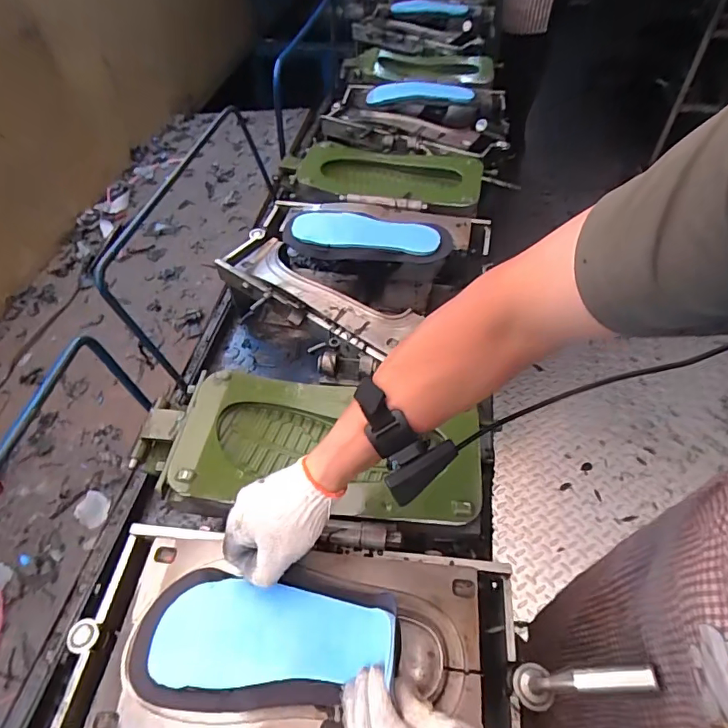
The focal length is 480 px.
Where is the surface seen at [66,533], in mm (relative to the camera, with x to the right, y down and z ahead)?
(-445, 254, 714)

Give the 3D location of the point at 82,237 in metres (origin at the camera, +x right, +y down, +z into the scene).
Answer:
(-0.687, -0.310, 1.165)

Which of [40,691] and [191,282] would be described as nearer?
[40,691]

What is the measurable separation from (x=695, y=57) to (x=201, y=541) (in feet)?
8.551

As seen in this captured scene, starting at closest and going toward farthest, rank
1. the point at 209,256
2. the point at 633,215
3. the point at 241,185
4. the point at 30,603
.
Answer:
the point at 633,215
the point at 30,603
the point at 209,256
the point at 241,185

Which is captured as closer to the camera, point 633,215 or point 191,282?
point 633,215

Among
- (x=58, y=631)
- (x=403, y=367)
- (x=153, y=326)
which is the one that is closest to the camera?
(x=403, y=367)

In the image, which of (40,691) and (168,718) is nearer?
(168,718)

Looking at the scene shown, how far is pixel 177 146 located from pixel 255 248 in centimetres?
79.5

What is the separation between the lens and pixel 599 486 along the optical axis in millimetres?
1417

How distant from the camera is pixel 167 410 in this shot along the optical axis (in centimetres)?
57.8

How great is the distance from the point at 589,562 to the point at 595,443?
0.382 m

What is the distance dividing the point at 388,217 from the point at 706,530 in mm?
671

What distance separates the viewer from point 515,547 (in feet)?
4.283

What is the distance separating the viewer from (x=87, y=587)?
0.594 metres

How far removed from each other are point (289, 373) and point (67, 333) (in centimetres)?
48.1

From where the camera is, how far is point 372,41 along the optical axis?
161.0cm

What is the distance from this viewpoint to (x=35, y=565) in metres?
0.686

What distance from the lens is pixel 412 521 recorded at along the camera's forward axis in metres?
0.503

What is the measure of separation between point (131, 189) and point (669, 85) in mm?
2258

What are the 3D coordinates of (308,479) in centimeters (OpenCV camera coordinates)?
(-4.7, 9.8, 40.6)

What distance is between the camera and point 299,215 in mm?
831

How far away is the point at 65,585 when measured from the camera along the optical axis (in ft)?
2.184
